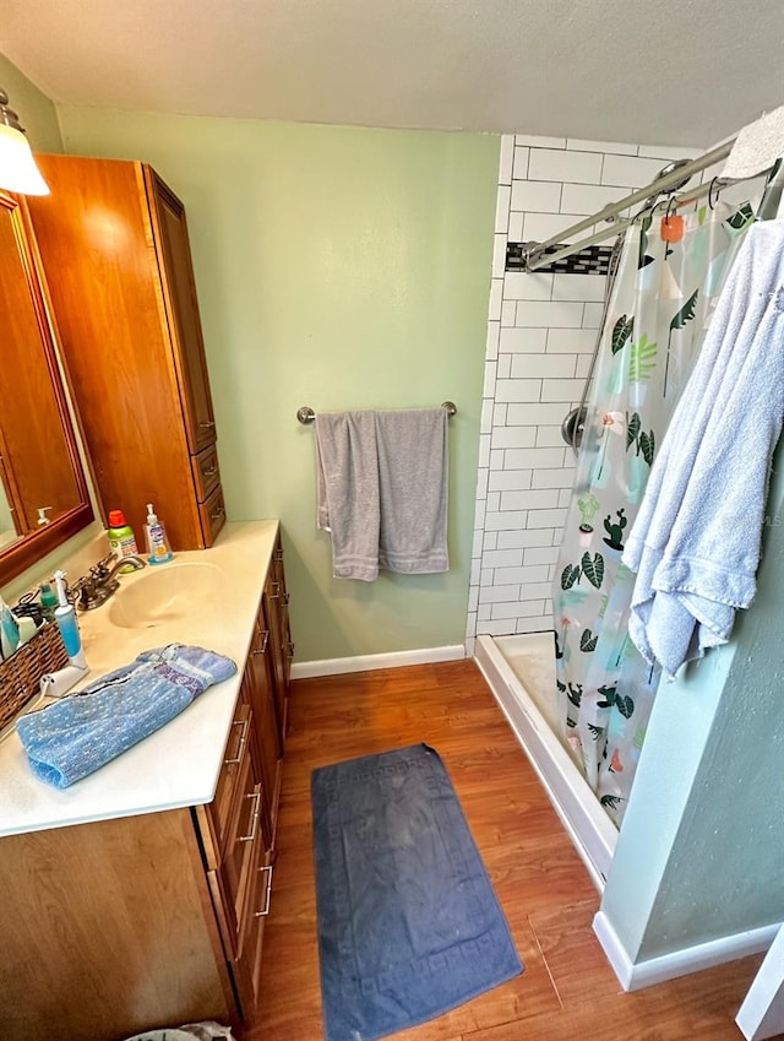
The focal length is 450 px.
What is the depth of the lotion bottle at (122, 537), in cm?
145.8
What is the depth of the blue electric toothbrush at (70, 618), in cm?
99.7
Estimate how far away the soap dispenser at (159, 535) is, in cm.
150.7
